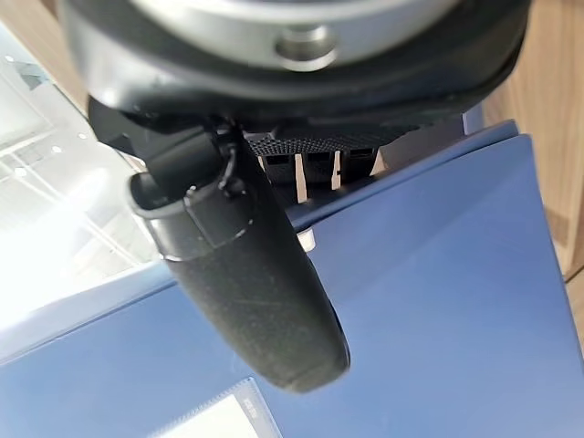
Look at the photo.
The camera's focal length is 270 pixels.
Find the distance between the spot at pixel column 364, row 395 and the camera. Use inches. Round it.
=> 5 inches.
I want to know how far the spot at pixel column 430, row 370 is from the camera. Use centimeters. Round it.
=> 14 centimeters.
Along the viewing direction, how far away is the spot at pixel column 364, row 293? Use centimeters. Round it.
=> 12 centimeters.
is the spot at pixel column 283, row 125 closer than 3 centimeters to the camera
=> No.
